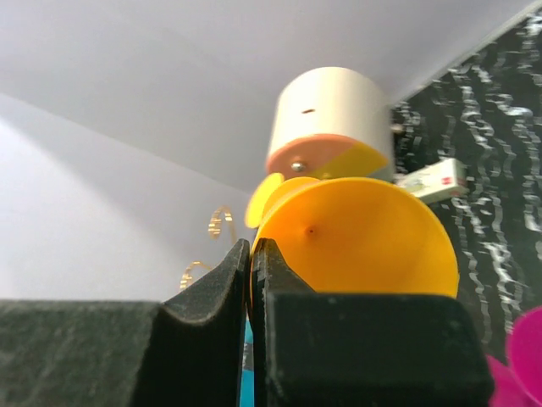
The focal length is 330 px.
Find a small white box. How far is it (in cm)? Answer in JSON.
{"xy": [441, 181], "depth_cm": 54.7}
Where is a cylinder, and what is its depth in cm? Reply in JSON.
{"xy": [332, 133], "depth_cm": 54.0}
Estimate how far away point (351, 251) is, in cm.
18.2
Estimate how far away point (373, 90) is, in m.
0.619
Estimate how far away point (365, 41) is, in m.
0.663
